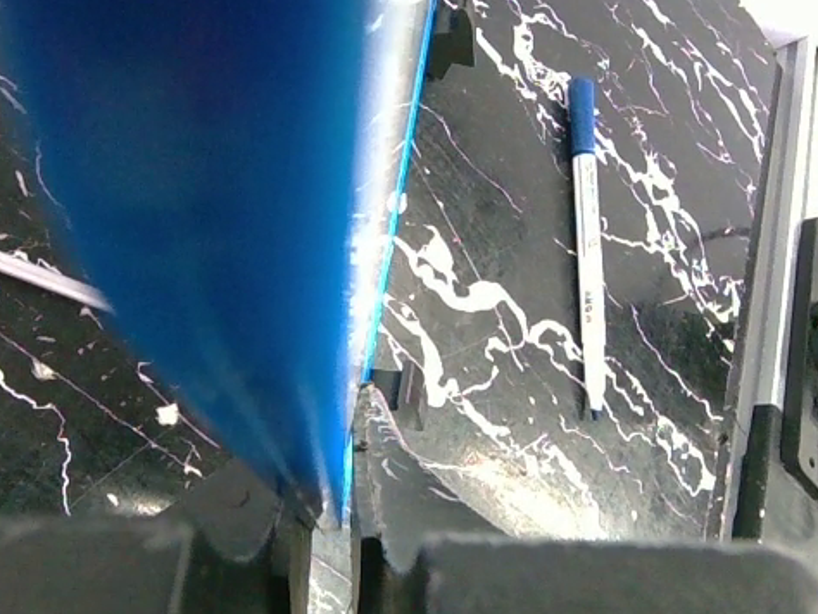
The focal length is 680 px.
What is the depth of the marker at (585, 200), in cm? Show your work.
Actual size ≈ 15.9 cm
Edge pixels: (580, 78), (596, 417)
Size in pixels = √((596 − 580)² + (417 − 78)²) = 339 px
Distance = focal length × actual size ÷ size in pixels = 680 × 15.9 ÷ 339 = 31.9 cm
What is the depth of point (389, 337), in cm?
23.7
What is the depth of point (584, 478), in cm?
28.1
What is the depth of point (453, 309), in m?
0.256
